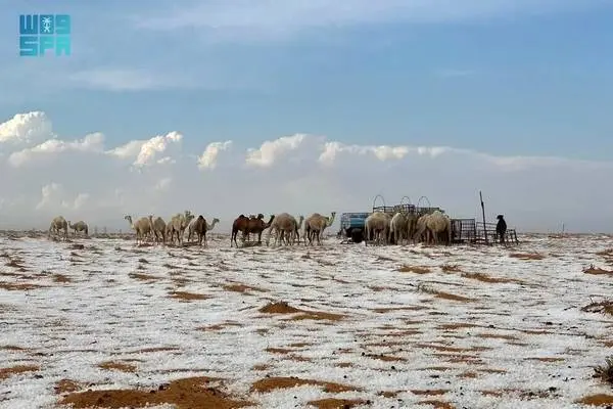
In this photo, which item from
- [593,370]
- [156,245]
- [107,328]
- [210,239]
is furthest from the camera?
[210,239]

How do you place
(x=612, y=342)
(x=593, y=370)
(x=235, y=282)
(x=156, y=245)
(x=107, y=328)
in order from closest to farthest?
(x=593, y=370), (x=612, y=342), (x=107, y=328), (x=235, y=282), (x=156, y=245)

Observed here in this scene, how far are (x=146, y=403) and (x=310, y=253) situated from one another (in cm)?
3089

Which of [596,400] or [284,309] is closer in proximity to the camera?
[596,400]

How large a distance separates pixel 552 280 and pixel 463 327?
11197 millimetres

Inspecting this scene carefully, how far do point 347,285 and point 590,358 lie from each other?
1184cm

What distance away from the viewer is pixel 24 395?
730 centimetres

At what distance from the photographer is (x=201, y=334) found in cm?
1158

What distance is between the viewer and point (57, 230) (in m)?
61.8

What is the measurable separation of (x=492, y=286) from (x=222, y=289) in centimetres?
798

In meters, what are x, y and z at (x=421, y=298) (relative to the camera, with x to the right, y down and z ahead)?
(2.91, 2.36, 17.31)

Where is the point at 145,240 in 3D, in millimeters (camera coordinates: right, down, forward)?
(-12410, 2797, 52781)

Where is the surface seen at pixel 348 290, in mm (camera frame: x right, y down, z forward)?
(1187, 2417, 19156)

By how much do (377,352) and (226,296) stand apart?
8645 mm

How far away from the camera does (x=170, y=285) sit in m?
19.9

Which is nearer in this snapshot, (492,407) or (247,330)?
(492,407)

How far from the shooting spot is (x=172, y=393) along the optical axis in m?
7.26

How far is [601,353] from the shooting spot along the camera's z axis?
938cm

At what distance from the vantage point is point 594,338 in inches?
424

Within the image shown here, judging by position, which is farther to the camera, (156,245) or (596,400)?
(156,245)

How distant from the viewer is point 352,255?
1405 inches

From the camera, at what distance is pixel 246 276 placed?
23.5 m

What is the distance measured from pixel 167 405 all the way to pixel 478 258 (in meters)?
27.4
